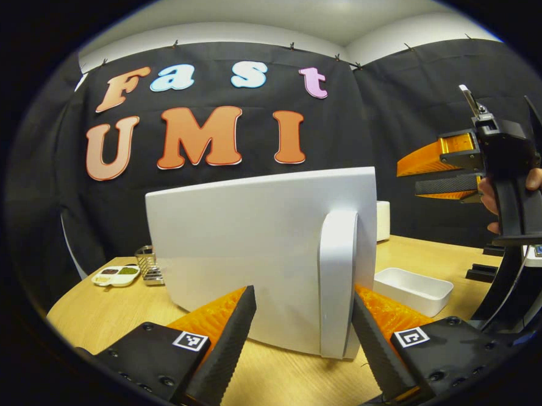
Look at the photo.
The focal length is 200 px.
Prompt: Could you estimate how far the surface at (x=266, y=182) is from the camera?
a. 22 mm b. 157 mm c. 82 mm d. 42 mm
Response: b

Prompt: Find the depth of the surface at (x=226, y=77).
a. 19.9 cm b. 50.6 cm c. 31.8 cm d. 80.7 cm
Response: d

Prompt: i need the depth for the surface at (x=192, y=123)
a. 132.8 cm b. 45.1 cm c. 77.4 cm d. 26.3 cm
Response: c

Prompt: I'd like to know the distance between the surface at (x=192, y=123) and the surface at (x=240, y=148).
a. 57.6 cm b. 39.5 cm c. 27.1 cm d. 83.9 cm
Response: c

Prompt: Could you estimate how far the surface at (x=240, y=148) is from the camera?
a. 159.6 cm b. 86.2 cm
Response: b

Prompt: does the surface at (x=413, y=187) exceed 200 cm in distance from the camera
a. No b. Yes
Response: a

